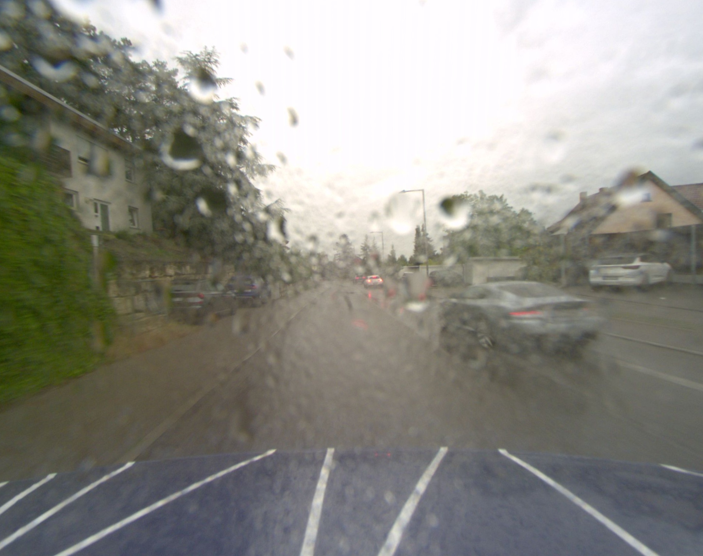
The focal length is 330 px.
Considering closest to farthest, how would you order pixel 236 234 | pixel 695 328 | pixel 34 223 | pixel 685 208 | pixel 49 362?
pixel 49 362, pixel 34 223, pixel 695 328, pixel 236 234, pixel 685 208

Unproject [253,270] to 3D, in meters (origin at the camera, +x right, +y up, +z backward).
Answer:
(-6.79, 0.51, -22.41)

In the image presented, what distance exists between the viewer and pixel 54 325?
514 centimetres

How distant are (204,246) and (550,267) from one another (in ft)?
66.2

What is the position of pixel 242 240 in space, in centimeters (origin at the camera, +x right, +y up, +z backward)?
(-730, 243, -2148)

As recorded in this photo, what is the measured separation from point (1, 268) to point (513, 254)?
103 feet

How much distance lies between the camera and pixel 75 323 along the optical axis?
18.4 feet

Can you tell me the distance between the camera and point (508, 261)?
27304mm

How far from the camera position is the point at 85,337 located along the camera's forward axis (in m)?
5.70

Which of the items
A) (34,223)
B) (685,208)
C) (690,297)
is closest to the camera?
(34,223)

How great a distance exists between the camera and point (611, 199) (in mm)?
32403

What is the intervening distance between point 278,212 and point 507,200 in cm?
3660

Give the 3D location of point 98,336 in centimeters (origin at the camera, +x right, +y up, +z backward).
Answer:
(-489, -112, -610)

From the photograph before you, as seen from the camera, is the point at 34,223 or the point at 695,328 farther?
the point at 695,328

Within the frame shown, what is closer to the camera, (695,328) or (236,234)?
(695,328)

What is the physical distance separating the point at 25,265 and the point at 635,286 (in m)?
18.8

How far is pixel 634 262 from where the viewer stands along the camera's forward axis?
14.2 m

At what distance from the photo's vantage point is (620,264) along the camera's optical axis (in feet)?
47.7

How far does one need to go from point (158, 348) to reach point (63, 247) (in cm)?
276

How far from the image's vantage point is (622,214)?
98.2ft

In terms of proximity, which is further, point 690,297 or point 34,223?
point 690,297

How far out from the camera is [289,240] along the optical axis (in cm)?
6936

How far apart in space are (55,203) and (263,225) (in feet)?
48.7
